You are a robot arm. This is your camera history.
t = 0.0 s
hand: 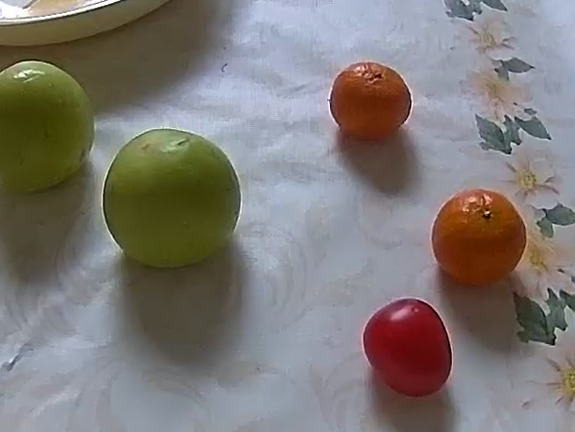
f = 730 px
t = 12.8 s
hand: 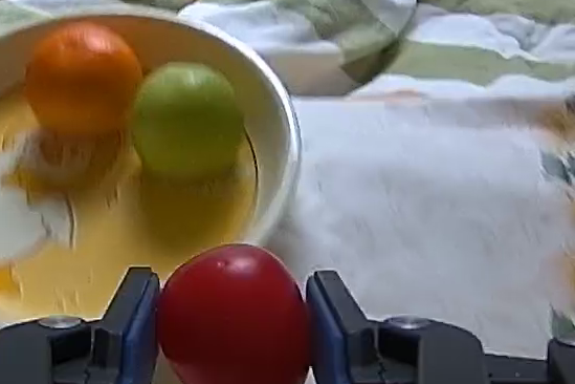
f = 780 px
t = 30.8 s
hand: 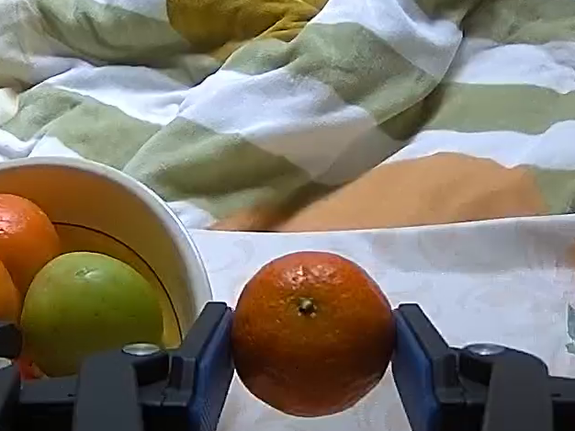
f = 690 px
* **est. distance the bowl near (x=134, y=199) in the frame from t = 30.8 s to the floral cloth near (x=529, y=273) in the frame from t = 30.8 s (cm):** 16.2
